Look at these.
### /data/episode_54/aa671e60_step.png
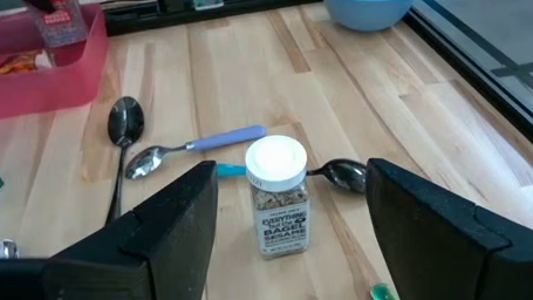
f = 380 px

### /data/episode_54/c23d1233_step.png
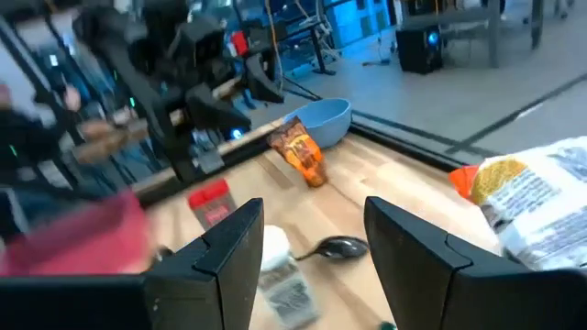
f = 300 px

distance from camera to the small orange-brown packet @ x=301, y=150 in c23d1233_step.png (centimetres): 51.5
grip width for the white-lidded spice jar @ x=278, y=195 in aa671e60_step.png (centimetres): 4.2
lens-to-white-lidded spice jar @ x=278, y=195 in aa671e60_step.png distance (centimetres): 27.5
